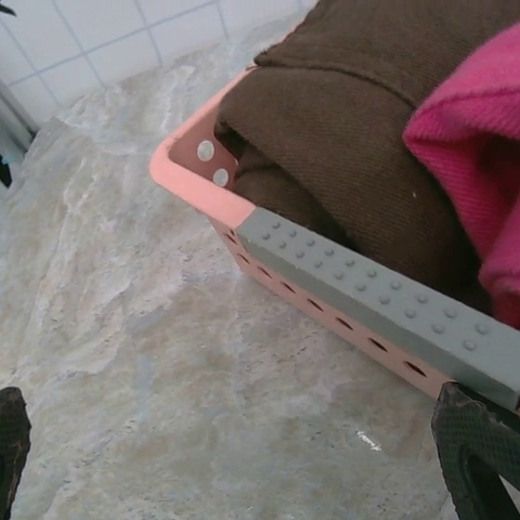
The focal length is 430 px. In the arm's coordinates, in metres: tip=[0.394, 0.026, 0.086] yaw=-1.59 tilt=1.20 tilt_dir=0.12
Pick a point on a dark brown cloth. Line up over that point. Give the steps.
Dark brown cloth: pixel (366, 119)
Spot straight below the gripper: (307, 490)
Error right in the picture: about 0.047 m
Error up in the picture: about 0.073 m
Picture right, in the arm's axes = (cos(yaw), sin(yaw)) = (cos(-1.59), sin(-1.59)) = (-0.019, -1.000)
Picture up, in the arm's axes = (-sin(yaw), cos(yaw)) = (1.000, -0.019)
Move = error right * picture right + error up * picture up = 0.047 * (-0.019, -1.000) + 0.073 * (1.000, -0.019) = (0.072, -0.048) m
Target = tip + move = (0.394, 0.026) + (0.072, -0.048) = (0.466, -0.022) m
Distance to move = sqrt(0.072^2 + (-0.048)^2) = 0.087 m
Lined up before moving (within 0.02 m)? 0.087 >= 0.02, so no
